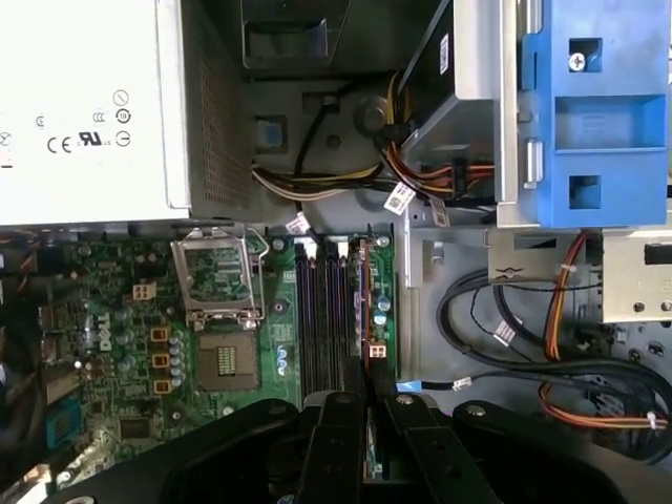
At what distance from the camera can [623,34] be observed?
13.1 cm

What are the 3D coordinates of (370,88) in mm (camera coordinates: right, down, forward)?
(23, -117, 289)

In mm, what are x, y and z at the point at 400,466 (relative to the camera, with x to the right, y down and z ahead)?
(15, 50, 99)

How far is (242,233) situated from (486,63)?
171 millimetres

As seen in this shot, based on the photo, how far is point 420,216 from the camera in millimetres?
292

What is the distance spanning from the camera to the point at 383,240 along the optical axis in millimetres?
287

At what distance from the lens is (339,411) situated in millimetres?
109

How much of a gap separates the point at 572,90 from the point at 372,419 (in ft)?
0.402

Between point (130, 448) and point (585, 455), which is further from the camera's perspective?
point (130, 448)

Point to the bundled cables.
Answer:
(553,368)

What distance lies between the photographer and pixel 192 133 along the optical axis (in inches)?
5.74

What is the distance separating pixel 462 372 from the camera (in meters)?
0.309

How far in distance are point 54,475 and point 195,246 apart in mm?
180

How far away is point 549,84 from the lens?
13.3 centimetres

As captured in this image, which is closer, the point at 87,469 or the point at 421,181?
the point at 421,181

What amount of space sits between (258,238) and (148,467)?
0.205 metres

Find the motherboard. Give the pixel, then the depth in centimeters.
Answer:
(116,345), 28.8 centimeters

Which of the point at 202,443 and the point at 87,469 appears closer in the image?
the point at 202,443

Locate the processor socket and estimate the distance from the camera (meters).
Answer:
[223,362], 0.290 meters

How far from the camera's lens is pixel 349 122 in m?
0.291
